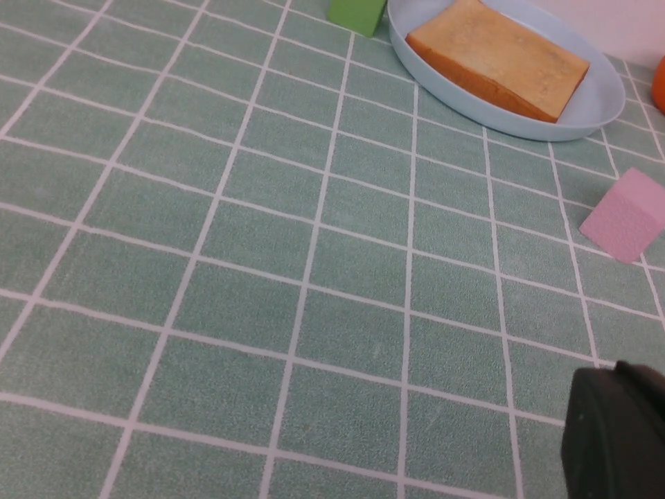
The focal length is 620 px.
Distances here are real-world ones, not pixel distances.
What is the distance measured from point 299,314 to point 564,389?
0.12 m

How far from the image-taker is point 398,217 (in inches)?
12.31

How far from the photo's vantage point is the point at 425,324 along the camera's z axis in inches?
10.54

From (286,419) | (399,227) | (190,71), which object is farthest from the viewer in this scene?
(190,71)

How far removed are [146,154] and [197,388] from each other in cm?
12.4

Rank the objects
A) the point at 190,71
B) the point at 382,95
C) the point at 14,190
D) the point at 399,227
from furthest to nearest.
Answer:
the point at 382,95
the point at 190,71
the point at 399,227
the point at 14,190

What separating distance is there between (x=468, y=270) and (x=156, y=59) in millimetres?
202

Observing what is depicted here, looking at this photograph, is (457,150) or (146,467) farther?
(457,150)

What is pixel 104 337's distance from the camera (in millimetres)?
222

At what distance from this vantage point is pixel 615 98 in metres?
0.44

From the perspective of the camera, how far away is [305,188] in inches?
12.11

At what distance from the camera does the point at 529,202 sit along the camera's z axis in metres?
0.35

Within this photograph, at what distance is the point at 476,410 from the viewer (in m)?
0.24

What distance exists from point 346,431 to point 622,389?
0.13 m

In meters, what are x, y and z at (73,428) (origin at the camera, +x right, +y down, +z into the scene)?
(-0.079, 0.055, 0.197)

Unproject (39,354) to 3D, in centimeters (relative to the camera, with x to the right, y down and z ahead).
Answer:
(-9.6, 3.4, 21.1)

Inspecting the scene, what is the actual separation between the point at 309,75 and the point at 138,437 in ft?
0.81

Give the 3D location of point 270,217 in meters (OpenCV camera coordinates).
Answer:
(-0.028, -0.015, 0.287)

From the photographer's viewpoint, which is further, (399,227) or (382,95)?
(382,95)

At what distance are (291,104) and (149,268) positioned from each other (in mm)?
145

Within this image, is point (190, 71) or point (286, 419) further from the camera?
point (190, 71)

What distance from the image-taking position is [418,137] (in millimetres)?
367

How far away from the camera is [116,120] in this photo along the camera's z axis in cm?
30.3
